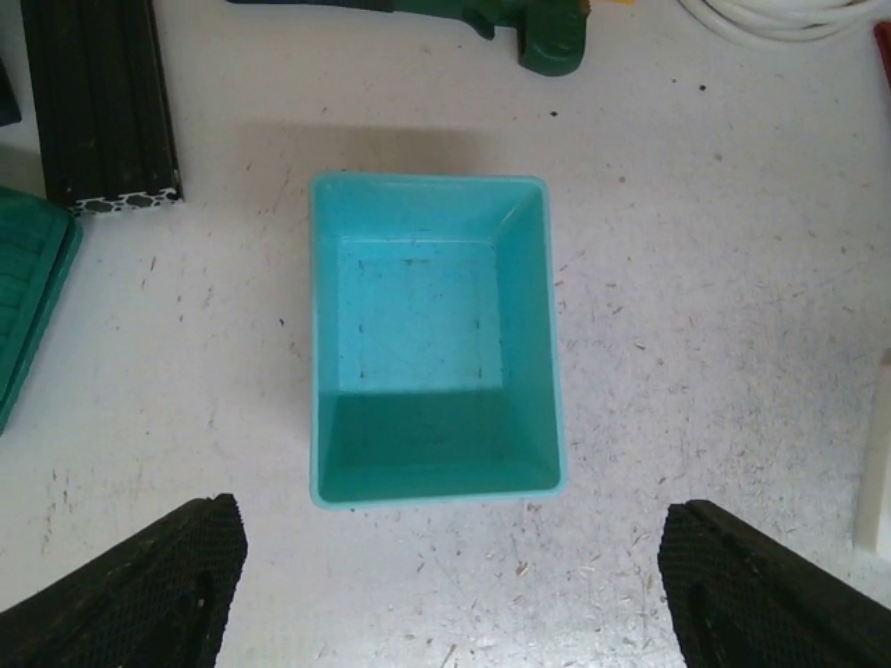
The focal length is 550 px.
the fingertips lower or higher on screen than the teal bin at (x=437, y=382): lower
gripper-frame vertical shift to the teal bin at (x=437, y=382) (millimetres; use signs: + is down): 79
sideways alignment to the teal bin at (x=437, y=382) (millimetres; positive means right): -12
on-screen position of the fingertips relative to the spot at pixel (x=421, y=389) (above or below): below
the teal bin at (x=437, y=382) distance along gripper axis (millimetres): 189
